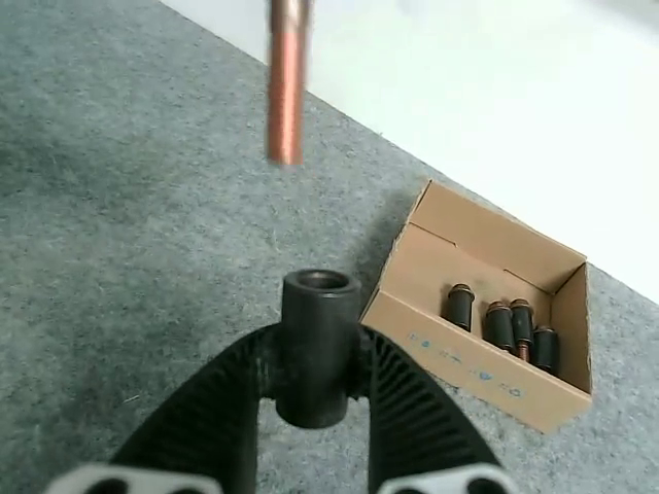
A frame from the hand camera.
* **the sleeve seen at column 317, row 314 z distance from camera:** 11 centimetres
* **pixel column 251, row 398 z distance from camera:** 10 centimetres
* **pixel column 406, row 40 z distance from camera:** 48 centimetres
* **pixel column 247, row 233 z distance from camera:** 37 centimetres
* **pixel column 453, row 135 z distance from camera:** 50 centimetres
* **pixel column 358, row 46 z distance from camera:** 51 centimetres
